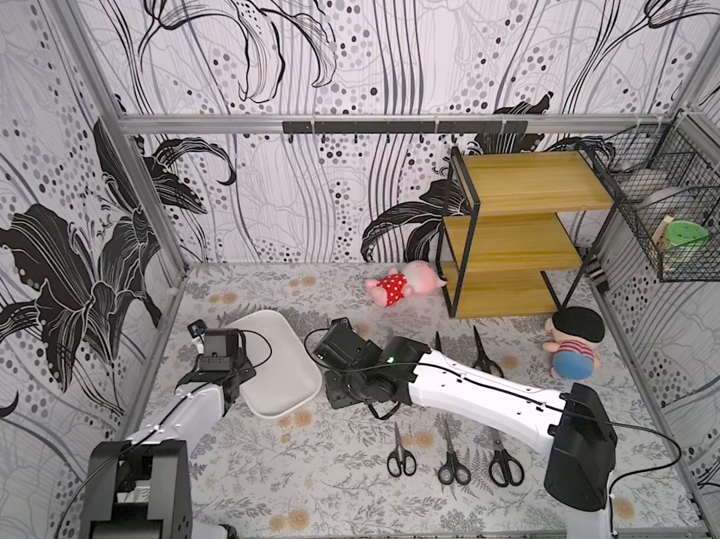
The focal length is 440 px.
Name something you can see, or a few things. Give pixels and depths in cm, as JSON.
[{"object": "pink plush pig toy", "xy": [419, 277], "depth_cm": 111.8}]
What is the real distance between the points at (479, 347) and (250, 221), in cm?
67.6
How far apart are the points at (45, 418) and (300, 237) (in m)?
0.698
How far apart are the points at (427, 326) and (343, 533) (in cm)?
51.3
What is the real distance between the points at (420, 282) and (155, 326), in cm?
70.3
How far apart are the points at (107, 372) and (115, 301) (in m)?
0.155
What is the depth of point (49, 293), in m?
0.769
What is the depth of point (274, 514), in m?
0.824
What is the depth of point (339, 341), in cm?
61.6
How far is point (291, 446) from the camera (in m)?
0.908
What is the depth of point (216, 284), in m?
1.206
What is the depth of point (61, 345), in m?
0.805
